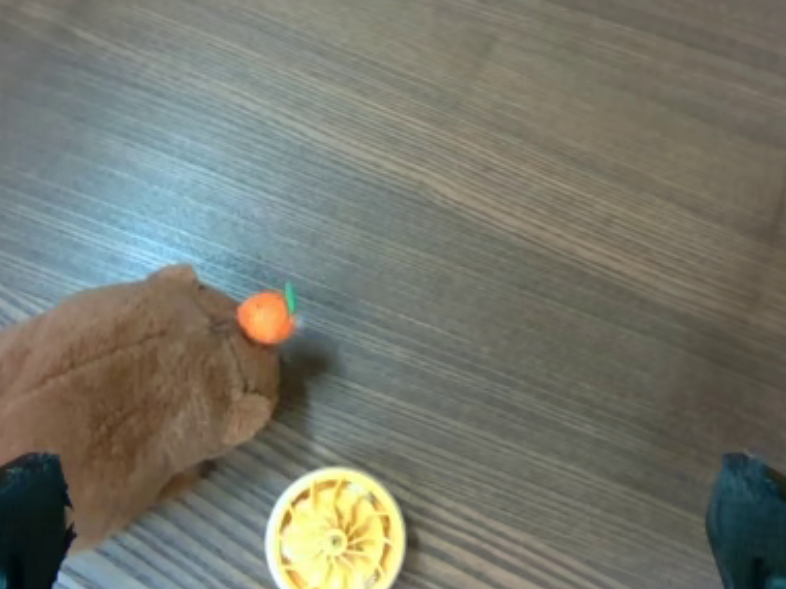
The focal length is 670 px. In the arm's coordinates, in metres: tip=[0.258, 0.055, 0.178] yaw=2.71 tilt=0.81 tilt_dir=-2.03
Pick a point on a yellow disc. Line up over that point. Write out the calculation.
Yellow disc: pixel (338, 523)
Going straight down, the gripper lands at: (373, 492)
Offset right in the image ≈ -0.012 m
Offset up in the image ≈ -0.011 m
Image right, in the arm's axes = (cos(yaw), sin(yaw)) = (cos(2.71), sin(2.71)) = (-0.908, 0.418)
Image up, in the arm's axes = (-sin(yaw), cos(yaw)) = (-0.418, -0.908)
Move = offset right × image right + offset up × image up = -0.012 × (-0.908, 0.418) + (-0.011) × (-0.418, -0.908) = (0.015, 0.005) m
Goal = tip + move = (0.258, 0.055) + (0.015, 0.005) = (0.273, 0.060) m
Distance to move = √(0.015² + 0.005²) = 0.016 m
Lined up to begin with (within 0.02 m)? 0.016 < 0.02, so yes
